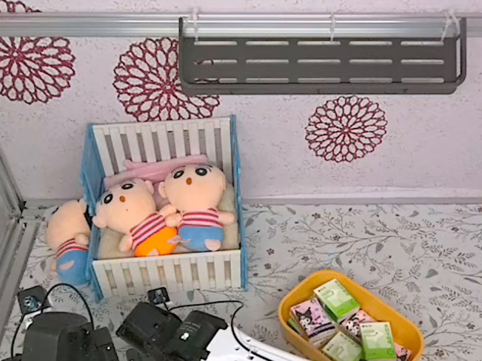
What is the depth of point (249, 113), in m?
1.120
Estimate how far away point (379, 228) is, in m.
1.199
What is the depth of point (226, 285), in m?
1.084
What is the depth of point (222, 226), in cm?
107.2
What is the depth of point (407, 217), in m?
1.220
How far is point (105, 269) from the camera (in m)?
1.013
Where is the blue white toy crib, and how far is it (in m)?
(110, 142), 1.113 m
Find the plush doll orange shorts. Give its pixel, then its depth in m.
(149, 228), 1.047 m
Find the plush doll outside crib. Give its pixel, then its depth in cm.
(67, 230), 108.3 cm
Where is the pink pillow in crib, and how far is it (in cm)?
(153, 172), 115.3 cm
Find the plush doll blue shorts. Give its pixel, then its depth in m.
(193, 194), 1.050 m
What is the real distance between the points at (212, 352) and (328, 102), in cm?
63.4
